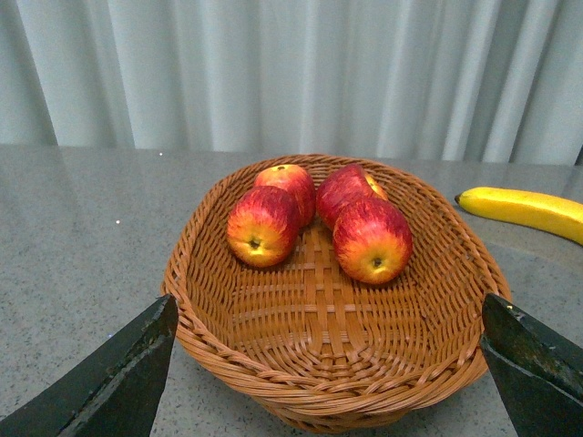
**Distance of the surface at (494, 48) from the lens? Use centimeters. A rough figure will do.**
57 centimeters

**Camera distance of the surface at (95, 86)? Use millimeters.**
643 millimeters

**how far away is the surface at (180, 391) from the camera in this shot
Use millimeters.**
237 millimeters

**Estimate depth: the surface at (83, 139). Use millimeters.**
669 millimeters

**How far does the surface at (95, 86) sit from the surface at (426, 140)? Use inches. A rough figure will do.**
24 inches

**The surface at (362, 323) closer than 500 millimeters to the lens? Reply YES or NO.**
YES

